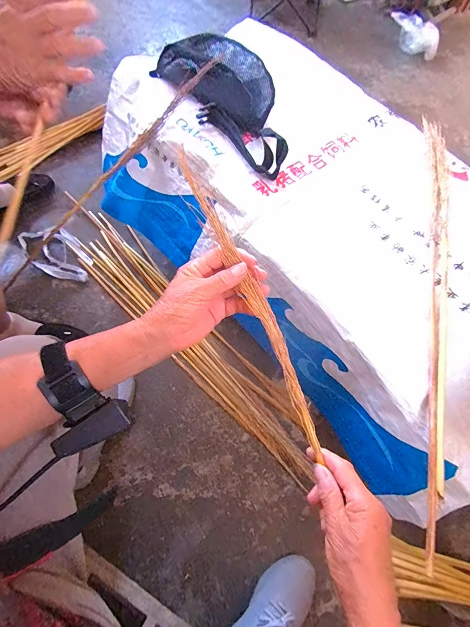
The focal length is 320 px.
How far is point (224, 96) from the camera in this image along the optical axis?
632 mm

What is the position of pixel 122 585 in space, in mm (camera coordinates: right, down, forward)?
(-188, 456, 540)

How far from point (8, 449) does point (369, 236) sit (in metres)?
0.59

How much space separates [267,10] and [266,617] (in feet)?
6.11

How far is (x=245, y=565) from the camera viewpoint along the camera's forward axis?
592 mm

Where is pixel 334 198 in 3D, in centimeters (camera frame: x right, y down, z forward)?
(18.5, -21.4, 59.8)

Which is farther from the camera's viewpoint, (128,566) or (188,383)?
(188,383)

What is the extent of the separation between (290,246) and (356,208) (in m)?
0.15

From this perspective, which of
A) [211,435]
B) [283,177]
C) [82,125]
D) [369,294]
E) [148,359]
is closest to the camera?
[148,359]

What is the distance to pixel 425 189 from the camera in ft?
1.96

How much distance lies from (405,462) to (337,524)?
10.05 inches

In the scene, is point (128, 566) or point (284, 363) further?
point (128, 566)

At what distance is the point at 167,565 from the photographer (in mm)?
578

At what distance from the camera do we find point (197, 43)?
2.249 ft

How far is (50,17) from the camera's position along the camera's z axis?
35.3cm

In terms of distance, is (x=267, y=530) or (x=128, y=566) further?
(x=267, y=530)

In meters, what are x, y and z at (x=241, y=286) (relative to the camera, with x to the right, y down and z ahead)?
(0.007, -0.028, 0.336)

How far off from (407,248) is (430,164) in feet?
0.66

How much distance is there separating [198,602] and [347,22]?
1.86 metres

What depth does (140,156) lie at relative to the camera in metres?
0.67

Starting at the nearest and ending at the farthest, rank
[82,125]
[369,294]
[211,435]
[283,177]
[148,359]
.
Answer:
[148,359] < [369,294] < [283,177] < [211,435] < [82,125]

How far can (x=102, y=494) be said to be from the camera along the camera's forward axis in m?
0.62

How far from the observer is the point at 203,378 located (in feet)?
2.37
